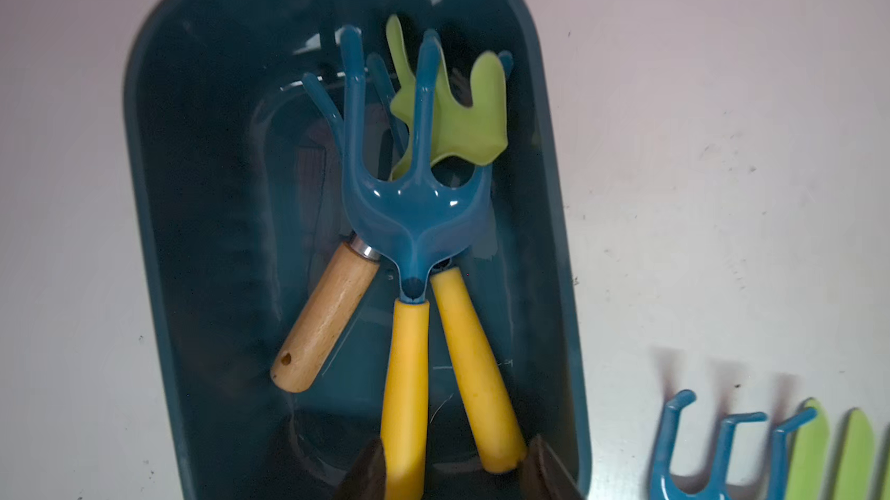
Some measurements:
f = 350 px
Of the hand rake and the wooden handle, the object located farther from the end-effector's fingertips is the wooden handle.
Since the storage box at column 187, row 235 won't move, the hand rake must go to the left in the image to meet it.
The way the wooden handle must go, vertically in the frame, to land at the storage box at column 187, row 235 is up.
